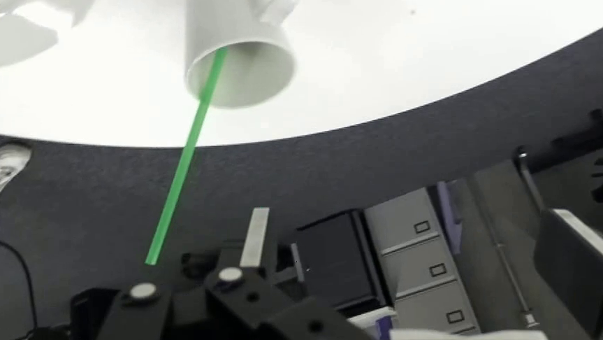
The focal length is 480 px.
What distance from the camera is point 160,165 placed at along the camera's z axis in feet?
7.41

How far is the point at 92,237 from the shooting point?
2.73 meters

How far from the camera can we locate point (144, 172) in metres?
2.27

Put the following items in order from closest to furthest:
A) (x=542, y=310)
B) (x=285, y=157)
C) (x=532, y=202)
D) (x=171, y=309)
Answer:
(x=171, y=309), (x=285, y=157), (x=542, y=310), (x=532, y=202)

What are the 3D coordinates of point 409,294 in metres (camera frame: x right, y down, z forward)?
(0.708, 0.814, 3.119)

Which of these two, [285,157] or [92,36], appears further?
[285,157]

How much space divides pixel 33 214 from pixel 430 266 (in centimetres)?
233.2

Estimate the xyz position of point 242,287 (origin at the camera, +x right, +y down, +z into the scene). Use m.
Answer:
(-0.014, 0.027, 0.110)

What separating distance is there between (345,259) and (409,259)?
42.9 cm

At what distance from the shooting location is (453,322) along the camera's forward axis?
2980 mm

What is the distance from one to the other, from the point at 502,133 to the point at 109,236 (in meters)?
2.40

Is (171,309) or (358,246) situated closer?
(171,309)

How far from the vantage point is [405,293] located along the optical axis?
3.13 m

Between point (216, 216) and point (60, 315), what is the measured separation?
1.86 m

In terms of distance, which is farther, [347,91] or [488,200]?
[488,200]

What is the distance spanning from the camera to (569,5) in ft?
1.90

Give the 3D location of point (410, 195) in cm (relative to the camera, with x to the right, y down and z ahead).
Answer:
(76.3, 17.8, 333.4)

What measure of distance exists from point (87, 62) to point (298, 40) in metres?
0.21

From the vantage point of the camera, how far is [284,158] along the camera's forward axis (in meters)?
2.48

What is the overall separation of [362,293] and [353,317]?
16.5 cm

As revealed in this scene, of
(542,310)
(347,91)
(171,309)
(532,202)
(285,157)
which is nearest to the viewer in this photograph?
(171,309)

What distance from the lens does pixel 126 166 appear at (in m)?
2.18

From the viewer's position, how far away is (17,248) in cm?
262.1
